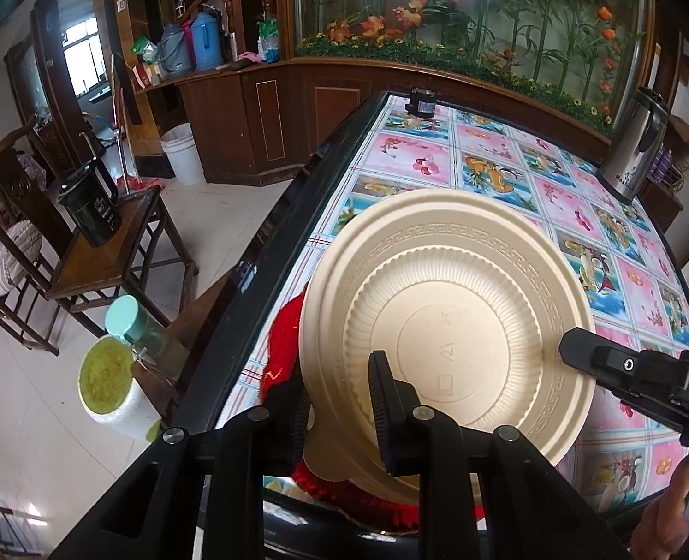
- Euclidean the beige bowl at pixel [354, 467]–the beige plate at pixel [446, 315]: 4 inches.
- the table at pixel [492, 168]–the red plate at pixel [285, 352] distance: 17 inches.
- the red plate at pixel [285, 352] distance to camera: 7 inches.
- the white cup at pixel [111, 389] depth value: 20 inches.
- camera depth of the beige bowl at pixel [354, 467]: 4 inches.
- the beige plate at pixel [446, 315] depth estimate: 6 inches.
- the table at pixel [492, 168] distance from viewpoint: 16 inches.
